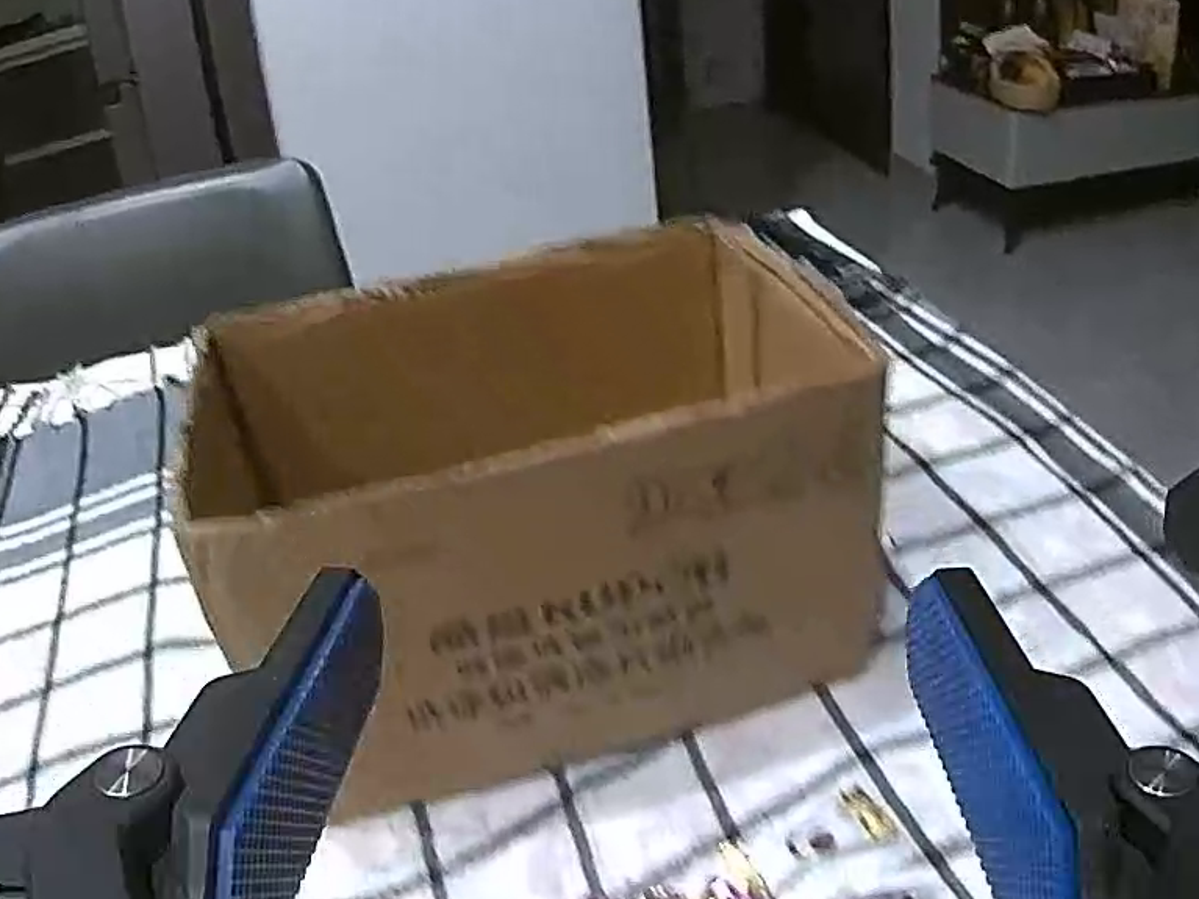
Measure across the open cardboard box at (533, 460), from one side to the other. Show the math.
Actual size ≈ 20.2 cm
Edges: (488, 266), (601, 755)
Apparent size = √((601 - 488)² + (755 - 266)²) = 502 px
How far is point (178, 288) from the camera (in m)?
0.724
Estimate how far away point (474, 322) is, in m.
0.403
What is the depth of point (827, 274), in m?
0.707
